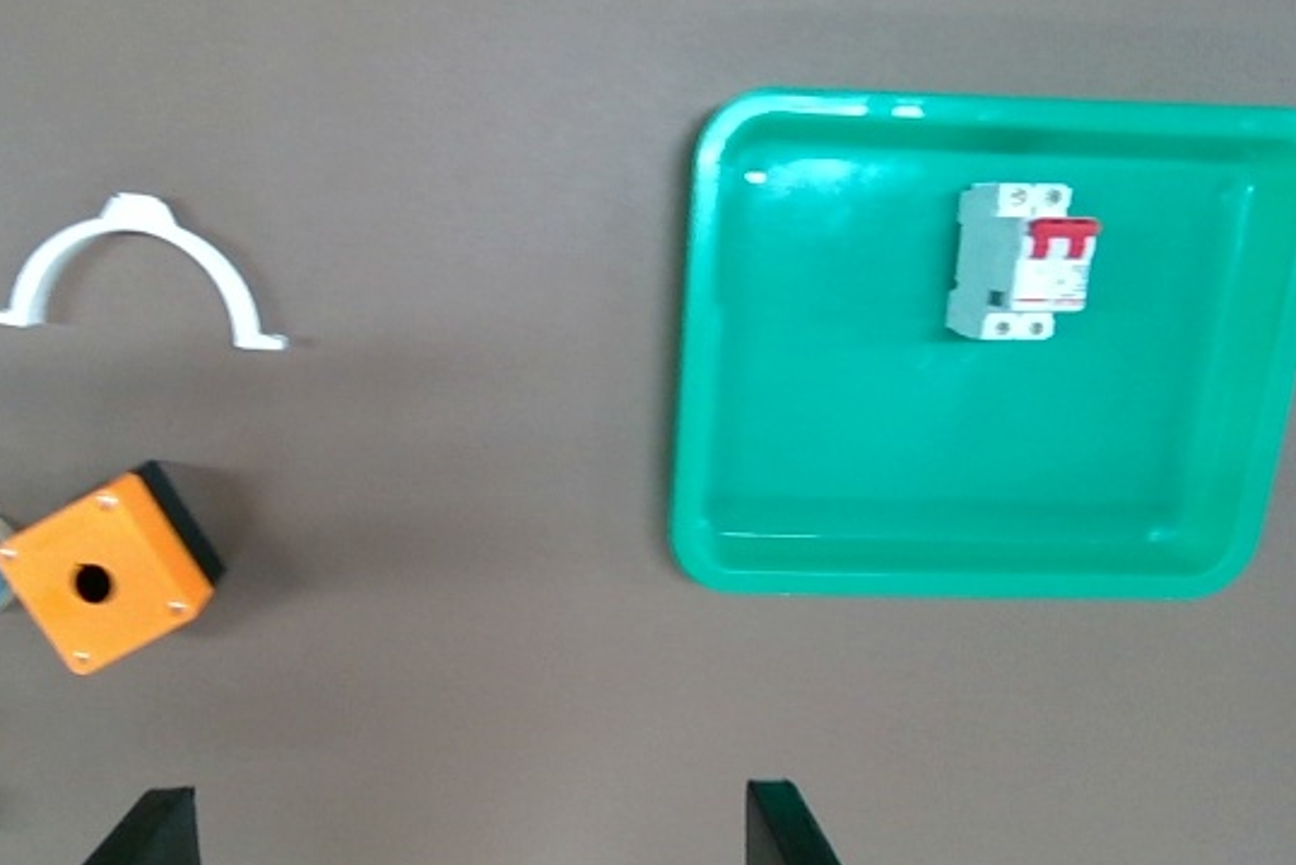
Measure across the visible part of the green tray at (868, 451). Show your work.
Real size ≈ 26.5 cm
Edge pixels: (978, 593), (998, 99)
Apparent size = sqrt((998 - 978)^2 + (593 - 99)^2) = 494 px
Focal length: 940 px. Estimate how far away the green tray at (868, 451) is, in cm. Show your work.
Depth = focal length * real size / apparent size = 940 * 26.5 / 494 = 50.4 cm
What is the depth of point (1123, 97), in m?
0.486
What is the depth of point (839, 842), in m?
0.591
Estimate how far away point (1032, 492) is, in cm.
53.6
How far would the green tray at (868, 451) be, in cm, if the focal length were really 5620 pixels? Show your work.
Depth = focal length * real size / apparent size = 5620 * 26.5 / 494 = 301.5 cm
